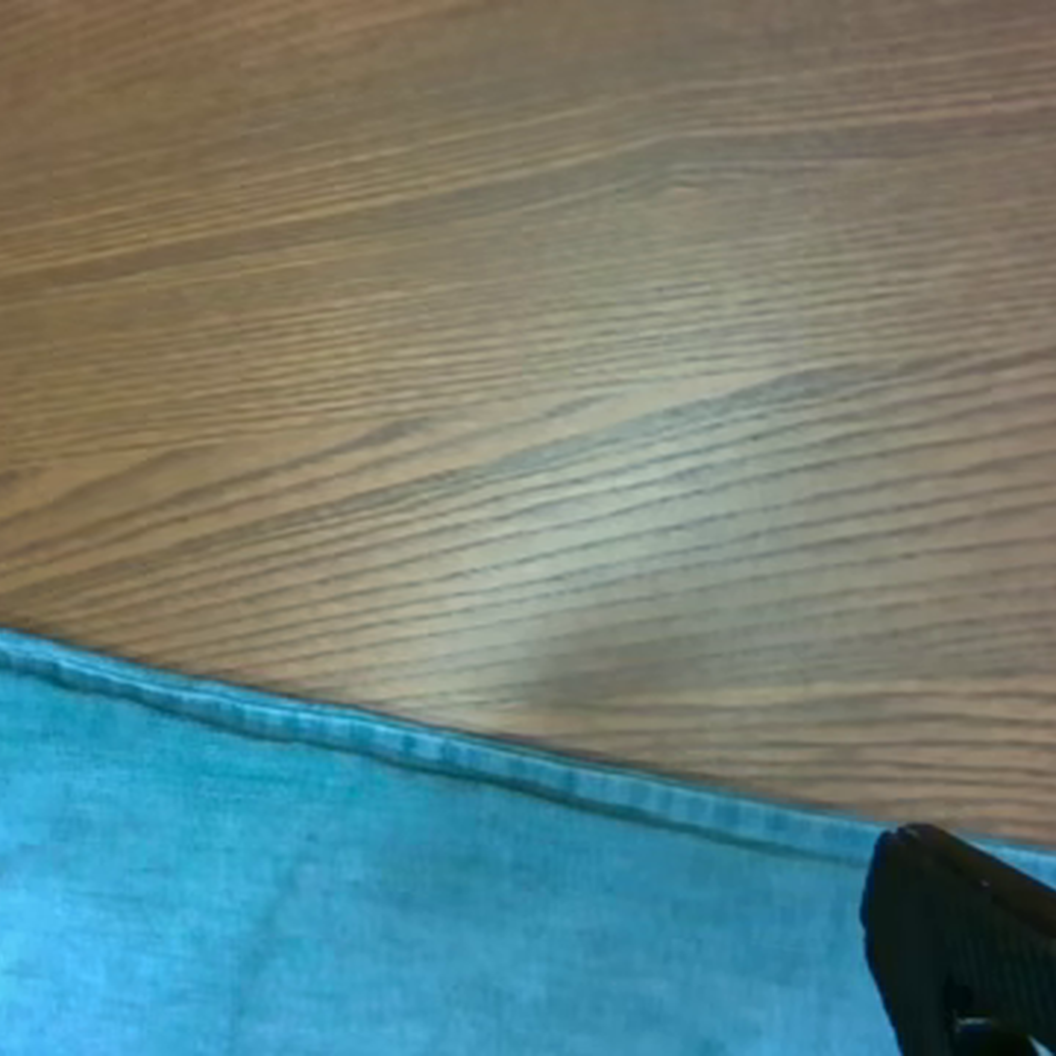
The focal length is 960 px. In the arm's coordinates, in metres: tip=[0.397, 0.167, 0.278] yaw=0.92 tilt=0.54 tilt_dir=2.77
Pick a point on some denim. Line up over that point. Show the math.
Denim: pixel (300, 878)
Going straight down, the gripper lands at: (542, 676)
Gap right in the picture ~ -0.098 m
Gap up in the picture ~ -0.082 m
Picture right, in the arm's axes = (cos(yaw), sin(yaw)) = (cos(0.92), sin(0.92)) = (0.606, 0.796)
Picture up, in the arm's axes = (-sin(yaw), cos(yaw)) = (-0.796, 0.606)
Move = gap right * picture right + gap up * picture up = -0.098 * (0.606, 0.796) + (-0.082) * (-0.796, 0.606) = (0.006, -0.128) m
Goal = tip + move = (0.397, 0.167) + (0.006, -0.128) = (0.403, 0.039) m
Length of the move = sqrt(0.006**2 + (-0.128)**2) = 0.128 m
Lined up before the move (within 0.02 m)? 0.128 >= 0.02, so no
